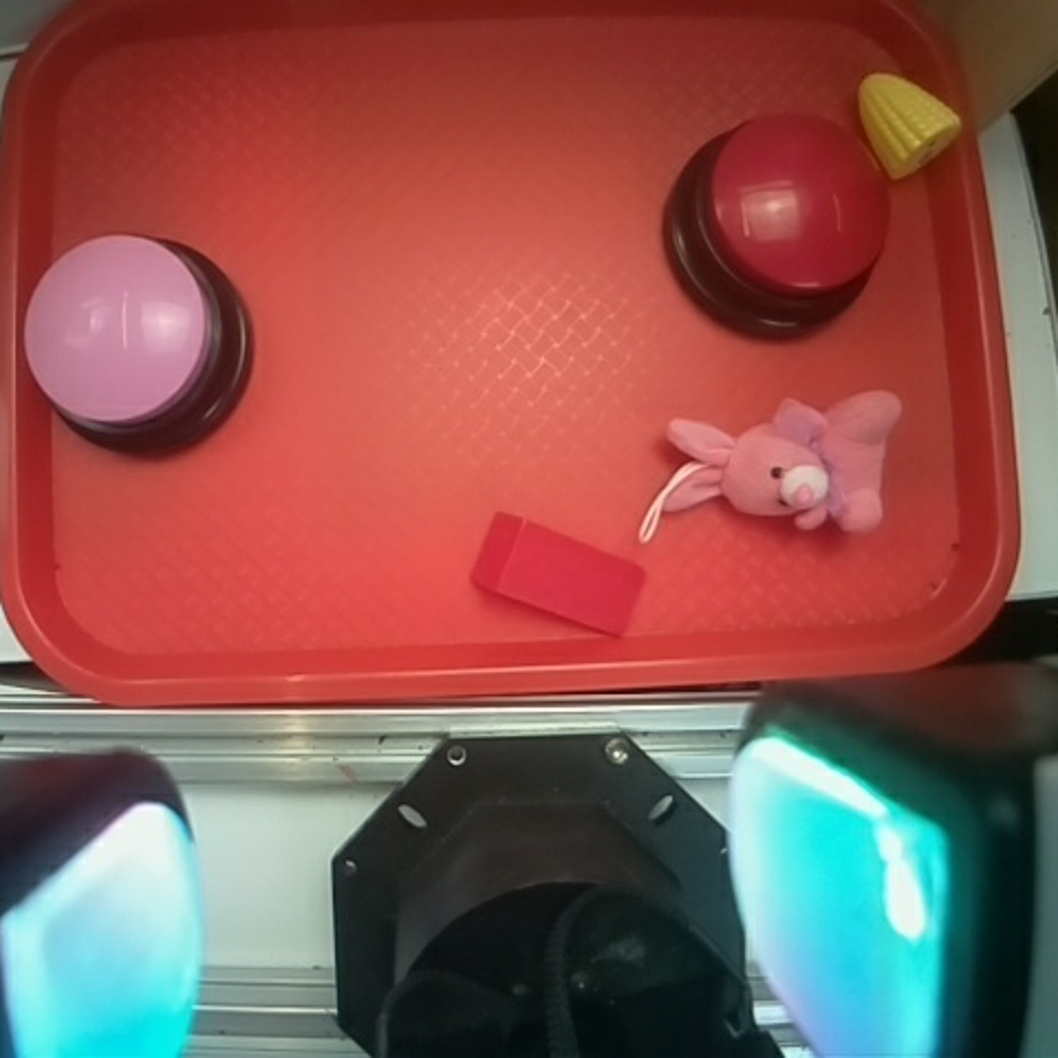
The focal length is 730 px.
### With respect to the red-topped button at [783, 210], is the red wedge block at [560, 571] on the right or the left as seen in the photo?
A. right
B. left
B

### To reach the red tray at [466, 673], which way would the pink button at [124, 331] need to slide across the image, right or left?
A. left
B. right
B

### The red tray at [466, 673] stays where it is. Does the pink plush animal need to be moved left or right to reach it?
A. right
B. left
B

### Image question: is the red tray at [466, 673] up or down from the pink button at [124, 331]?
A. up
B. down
B

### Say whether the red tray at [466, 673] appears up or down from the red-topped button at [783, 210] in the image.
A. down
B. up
A

